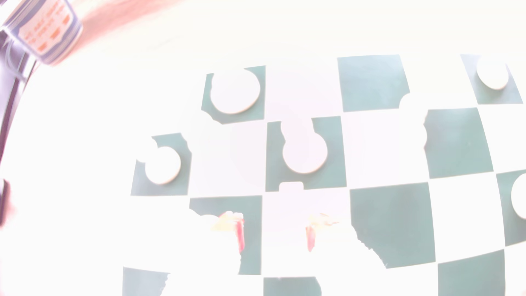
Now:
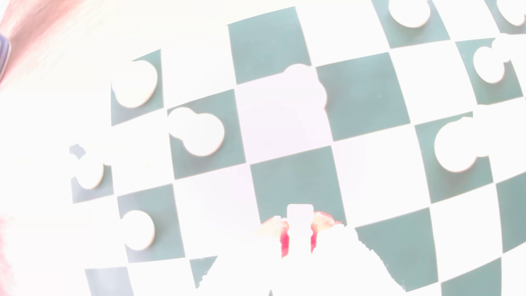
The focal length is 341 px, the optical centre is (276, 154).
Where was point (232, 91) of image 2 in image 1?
[338, 117]
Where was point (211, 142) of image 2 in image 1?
[313, 161]
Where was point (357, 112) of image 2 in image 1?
[451, 155]
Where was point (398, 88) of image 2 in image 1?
[484, 139]
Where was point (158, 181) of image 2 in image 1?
[244, 191]
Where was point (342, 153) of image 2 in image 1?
[436, 190]
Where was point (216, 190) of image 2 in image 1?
[309, 210]
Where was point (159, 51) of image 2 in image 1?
[263, 67]
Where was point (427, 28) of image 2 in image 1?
[505, 91]
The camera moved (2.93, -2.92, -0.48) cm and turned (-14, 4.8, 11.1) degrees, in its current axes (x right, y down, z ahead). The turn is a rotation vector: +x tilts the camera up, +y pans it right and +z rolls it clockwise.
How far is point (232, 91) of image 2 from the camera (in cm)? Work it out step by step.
In image 1: (338, 117)
Lens distortion: small
Corrected for the turn = (338, 117) rotated by (14, -4.8, -11.1) degrees = (295, 21)
Disparity in y = 21 - 91 = -70 px
Pixels from centre = 21 - 154 = -133 px
Depth = (focal length * move down - pixels from centre * move ahead) / disparity = (341 * (-2.92) - (-133) * (-0.48)) / (-70) = (-995.72 - 63.84) / (-70) = -1059.56 / (-70) = 15.1 cm
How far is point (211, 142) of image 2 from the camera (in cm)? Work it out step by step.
In image 1: (313, 161)
Lens distortion: small
Corrected for the turn = (313, 161) rotated by (14, -4.8, -11.1) degrees = (277, 72)
Disparity in y = 72 - 142 = -70 px
Pixels from centre = 72 - 154 = -82 px
Depth = (focal length * move down - pixels from centre * move ahead) / disparity = (341 * (-2.92) - (-82) * (-0.48)) / (-70) = (-995.72 - 39.36) / (-70) = -1035.08 / (-70) = 14.8 cm
